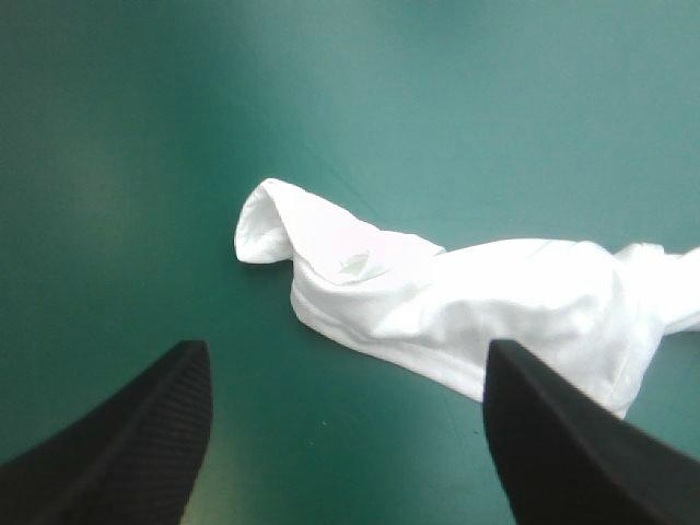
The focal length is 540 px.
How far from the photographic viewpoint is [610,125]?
0.35m

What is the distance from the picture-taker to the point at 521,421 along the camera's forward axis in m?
0.10

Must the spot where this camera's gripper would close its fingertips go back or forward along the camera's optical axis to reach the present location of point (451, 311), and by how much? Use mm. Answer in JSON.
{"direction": "forward", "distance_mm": 194}

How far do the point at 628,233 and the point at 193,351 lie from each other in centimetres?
30.8

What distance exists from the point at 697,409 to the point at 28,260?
42.2 centimetres

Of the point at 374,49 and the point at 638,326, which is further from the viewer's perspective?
the point at 374,49

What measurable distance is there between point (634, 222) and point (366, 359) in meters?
0.19

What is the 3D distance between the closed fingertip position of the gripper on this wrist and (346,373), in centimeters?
21.7

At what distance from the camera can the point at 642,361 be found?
1.002ft

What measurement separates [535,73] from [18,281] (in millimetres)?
370

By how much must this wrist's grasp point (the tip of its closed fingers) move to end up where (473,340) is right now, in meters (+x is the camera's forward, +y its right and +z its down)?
(0.198, 0.073, 0.030)

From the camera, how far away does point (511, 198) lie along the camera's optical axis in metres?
0.35

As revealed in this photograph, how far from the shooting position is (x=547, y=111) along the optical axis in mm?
358

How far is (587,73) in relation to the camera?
36.2 centimetres

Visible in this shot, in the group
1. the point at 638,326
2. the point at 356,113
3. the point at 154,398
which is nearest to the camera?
the point at 154,398

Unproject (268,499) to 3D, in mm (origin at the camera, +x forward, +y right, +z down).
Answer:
(318, -45, 154)

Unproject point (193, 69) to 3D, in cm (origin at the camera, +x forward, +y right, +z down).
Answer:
(38.6, -10.8, -11.8)

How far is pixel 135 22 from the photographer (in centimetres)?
39.8

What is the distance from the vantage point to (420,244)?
1.098ft

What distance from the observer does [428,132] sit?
0.36 metres

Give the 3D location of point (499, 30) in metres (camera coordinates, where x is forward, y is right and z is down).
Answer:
(0.374, 0.106, -0.141)

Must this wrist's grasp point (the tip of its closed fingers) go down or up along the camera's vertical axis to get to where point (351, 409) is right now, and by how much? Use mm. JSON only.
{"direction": "down", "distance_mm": 73}

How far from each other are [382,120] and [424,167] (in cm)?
4.4

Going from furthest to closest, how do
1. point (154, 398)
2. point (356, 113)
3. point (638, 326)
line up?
point (356, 113) > point (638, 326) > point (154, 398)

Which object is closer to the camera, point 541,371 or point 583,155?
point 541,371
